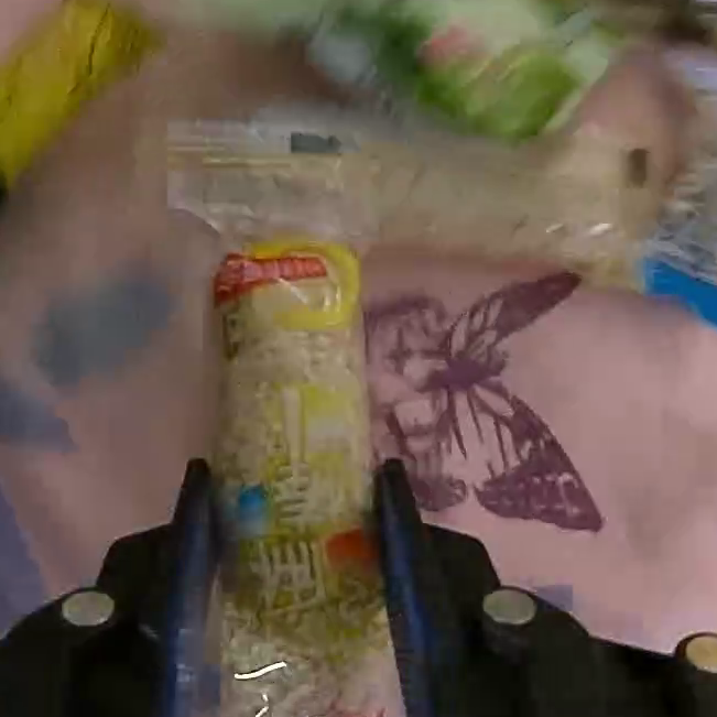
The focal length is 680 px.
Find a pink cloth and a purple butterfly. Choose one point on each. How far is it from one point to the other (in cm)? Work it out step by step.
Pink cloth: at (30, 416), depth: about 17.0 cm
Purple butterfly: at (446, 412), depth: about 15.4 cm
Gap in the image plane: about 10.6 cm
Depth gap = 17.0 - 15.4 = 1.6 cm
Distance = sqrt(gap in the image plane^2 + depth gap^2) = sqrt(10.6^2 + 1.6^2) = 10.7 cm
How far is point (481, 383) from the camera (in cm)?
15.5
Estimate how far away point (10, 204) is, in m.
0.191
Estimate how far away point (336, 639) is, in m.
0.106
